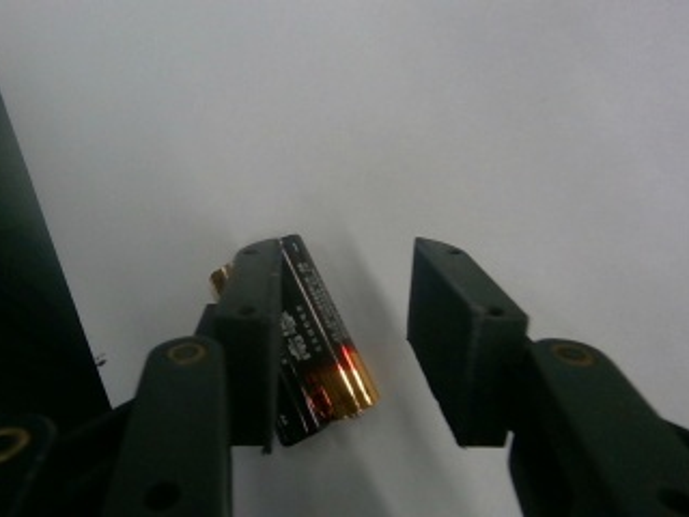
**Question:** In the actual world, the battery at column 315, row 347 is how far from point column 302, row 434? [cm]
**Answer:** 2.2 cm

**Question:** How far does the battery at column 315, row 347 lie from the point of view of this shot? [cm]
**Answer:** 12.0 cm

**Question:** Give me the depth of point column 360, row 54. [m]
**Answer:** 0.151 m

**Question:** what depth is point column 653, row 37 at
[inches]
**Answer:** 6.0 in

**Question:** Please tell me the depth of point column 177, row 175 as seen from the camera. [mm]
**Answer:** 143 mm

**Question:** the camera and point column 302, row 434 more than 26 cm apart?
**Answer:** no

